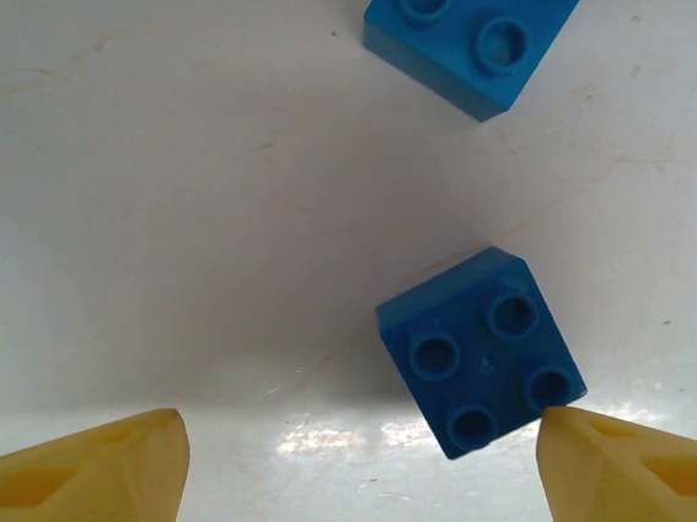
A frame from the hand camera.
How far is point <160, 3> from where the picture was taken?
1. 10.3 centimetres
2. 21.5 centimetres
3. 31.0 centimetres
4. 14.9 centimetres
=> 1
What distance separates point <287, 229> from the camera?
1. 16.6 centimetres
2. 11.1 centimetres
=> 2
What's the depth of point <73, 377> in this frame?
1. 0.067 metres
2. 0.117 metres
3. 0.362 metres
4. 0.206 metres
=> 2
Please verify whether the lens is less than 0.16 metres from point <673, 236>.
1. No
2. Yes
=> 2
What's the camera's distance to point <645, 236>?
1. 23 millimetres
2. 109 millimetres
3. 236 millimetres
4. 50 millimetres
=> 2
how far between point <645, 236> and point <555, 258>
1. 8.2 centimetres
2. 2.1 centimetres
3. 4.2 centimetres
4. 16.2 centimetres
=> 2
